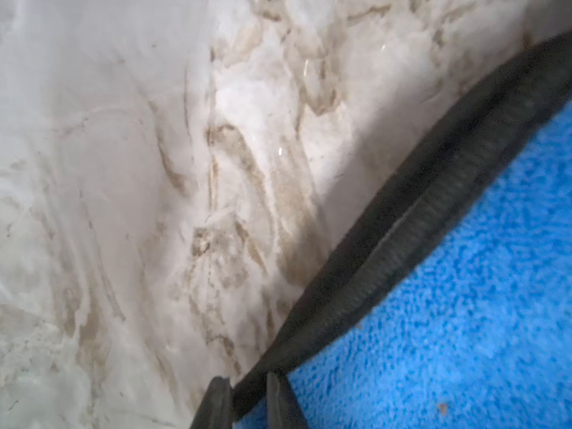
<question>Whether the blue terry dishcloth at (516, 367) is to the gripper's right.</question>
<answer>yes</answer>
